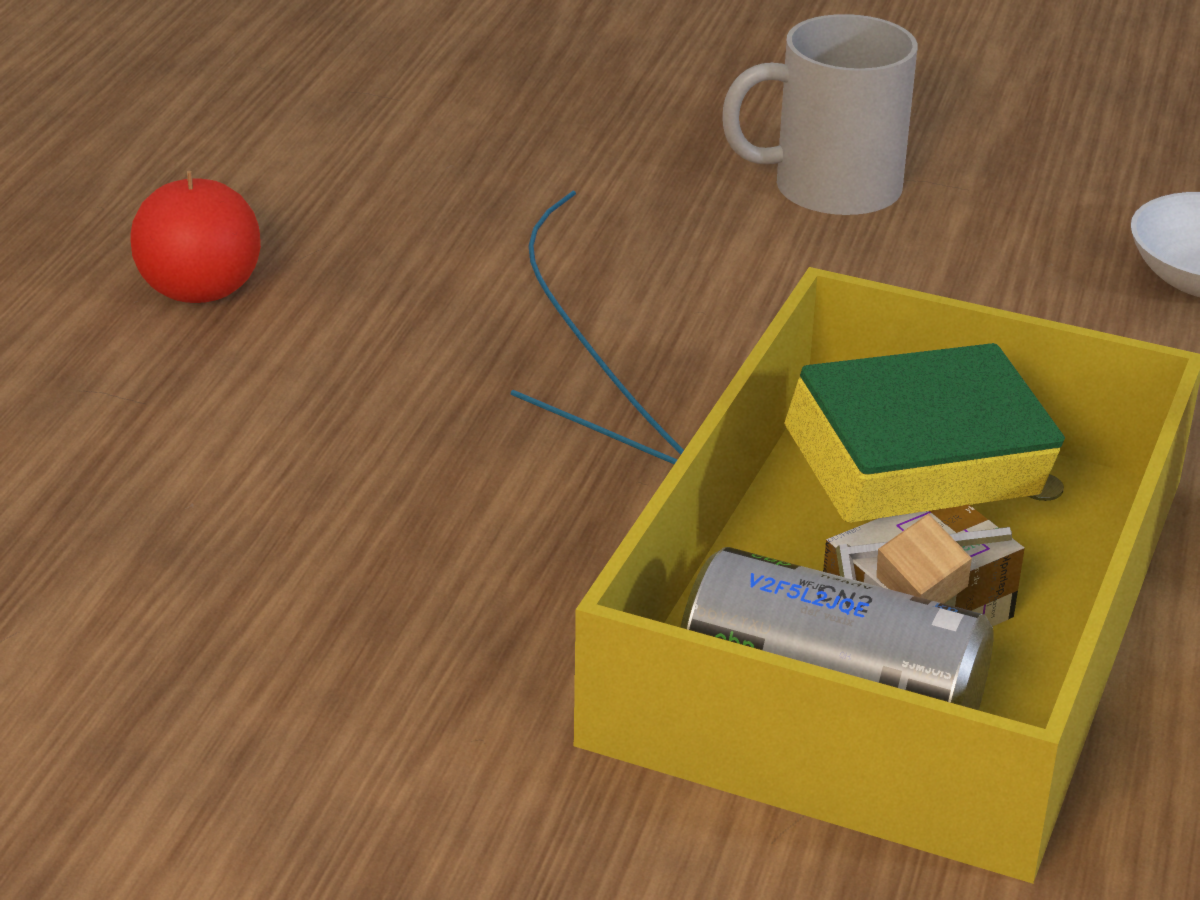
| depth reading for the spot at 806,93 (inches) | 52.4 |
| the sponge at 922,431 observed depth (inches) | 40.7 |
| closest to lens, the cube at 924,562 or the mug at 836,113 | cube |
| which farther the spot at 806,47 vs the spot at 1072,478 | spot at 806,47 |
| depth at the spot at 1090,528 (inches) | 43.7 |
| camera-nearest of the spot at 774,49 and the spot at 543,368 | spot at 543,368 |
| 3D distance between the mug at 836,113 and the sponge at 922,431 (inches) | 13.7 |
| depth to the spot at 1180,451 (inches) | 43.5 |
